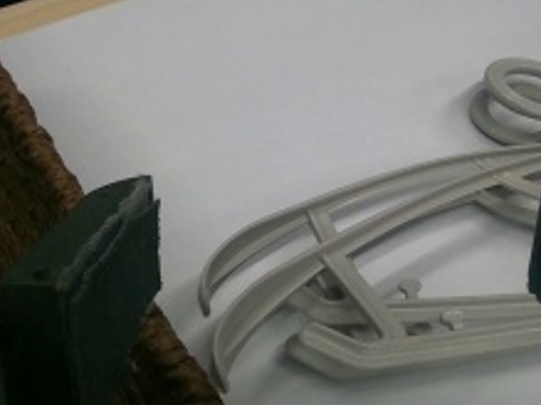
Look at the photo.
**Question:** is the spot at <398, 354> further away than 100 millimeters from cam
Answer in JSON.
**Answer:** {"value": true}

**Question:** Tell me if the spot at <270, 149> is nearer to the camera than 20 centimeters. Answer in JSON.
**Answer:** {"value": false}

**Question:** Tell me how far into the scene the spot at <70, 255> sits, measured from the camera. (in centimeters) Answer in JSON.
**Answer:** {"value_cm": 7.3}

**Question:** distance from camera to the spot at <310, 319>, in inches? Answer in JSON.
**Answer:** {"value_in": 10.1}

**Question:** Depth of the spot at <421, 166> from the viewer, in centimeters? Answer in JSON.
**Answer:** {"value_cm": 31.2}

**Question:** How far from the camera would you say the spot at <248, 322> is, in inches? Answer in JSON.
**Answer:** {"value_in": 10.0}

